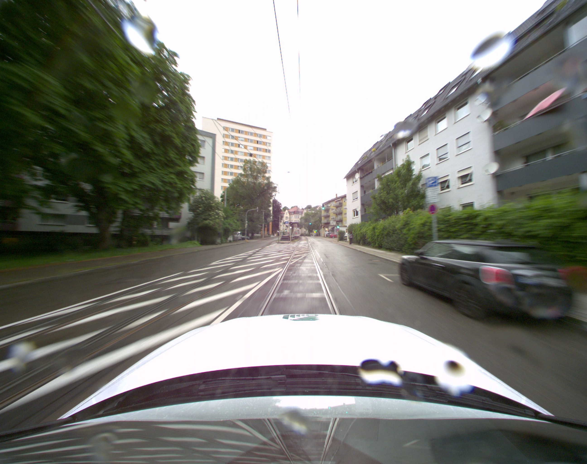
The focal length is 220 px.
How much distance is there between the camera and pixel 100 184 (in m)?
13.5

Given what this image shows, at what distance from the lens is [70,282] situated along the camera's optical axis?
7500mm

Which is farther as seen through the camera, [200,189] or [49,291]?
[200,189]

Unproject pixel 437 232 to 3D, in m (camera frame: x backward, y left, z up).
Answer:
(-11.47, -7.33, -0.09)

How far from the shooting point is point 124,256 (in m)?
14.1

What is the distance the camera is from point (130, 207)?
49.5 ft

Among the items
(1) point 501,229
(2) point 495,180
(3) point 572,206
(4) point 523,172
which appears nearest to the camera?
(3) point 572,206

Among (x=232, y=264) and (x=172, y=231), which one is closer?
(x=232, y=264)

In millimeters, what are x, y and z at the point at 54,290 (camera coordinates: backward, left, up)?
(-6270, 6940, -1672)

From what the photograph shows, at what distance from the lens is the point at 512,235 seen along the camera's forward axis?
7.67m

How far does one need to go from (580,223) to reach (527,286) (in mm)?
4072

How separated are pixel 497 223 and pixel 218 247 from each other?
23213 millimetres

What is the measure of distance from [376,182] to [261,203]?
102ft

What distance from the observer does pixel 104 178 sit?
13353 millimetres

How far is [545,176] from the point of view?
12.5m

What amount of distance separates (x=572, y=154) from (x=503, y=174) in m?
3.16

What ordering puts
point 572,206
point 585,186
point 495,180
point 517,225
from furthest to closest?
point 495,180 → point 585,186 → point 517,225 → point 572,206

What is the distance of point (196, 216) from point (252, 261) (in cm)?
2226

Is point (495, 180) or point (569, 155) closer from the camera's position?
point (569, 155)

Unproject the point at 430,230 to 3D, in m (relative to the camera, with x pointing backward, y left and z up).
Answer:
(-12.24, -7.40, 0.02)

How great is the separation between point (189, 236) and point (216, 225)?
512cm

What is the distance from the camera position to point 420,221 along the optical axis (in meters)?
12.5

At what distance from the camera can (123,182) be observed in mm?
14714
